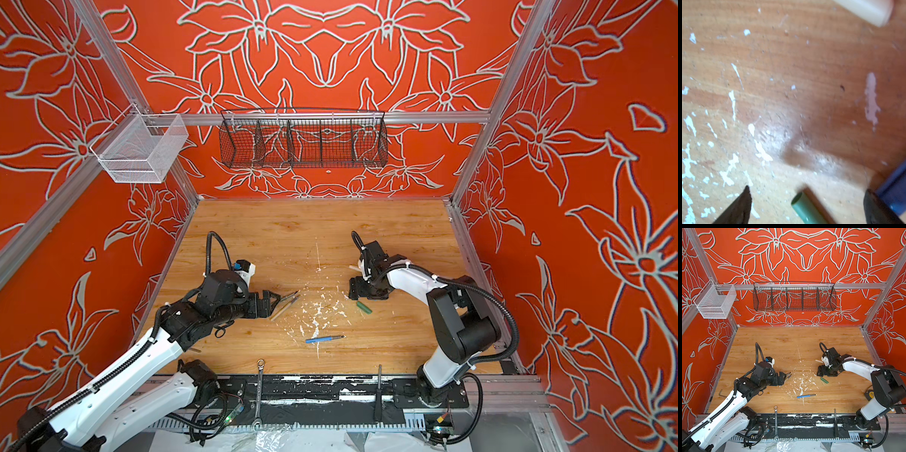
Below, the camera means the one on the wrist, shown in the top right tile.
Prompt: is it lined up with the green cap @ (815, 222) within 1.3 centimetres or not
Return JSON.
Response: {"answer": false}

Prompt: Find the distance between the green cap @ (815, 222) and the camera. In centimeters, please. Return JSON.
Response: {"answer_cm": 10.8}

